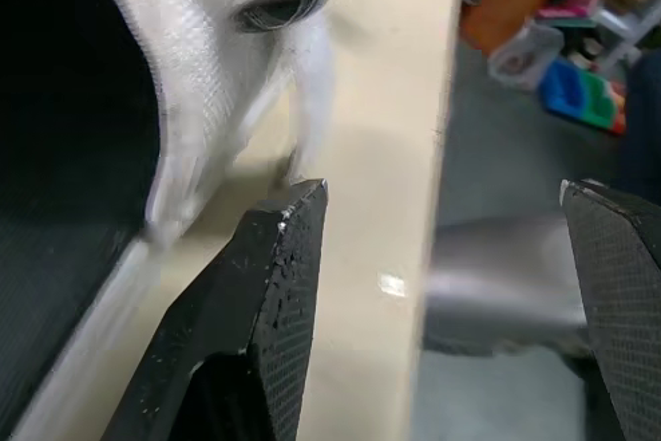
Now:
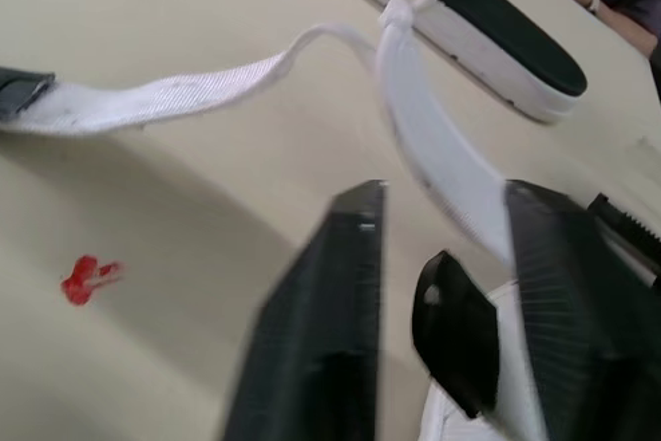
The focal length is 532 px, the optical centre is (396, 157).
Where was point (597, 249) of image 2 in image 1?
on the gripper
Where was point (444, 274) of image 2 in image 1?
on the gripper
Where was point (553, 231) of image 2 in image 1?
on the gripper
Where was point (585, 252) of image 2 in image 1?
on the gripper
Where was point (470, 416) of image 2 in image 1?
moved
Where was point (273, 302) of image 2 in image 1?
on the gripper
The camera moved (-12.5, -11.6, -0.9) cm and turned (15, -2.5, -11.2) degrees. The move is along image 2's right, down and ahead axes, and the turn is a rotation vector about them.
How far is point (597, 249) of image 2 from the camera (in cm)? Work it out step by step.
Match in image 1: it moves with the camera, so can't triangulate
Depth by eye ≈ 7.2 cm
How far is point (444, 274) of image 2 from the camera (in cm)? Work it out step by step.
Match in image 1: it moves with the camera, so can't triangulate
Depth by eye ≈ 8.7 cm
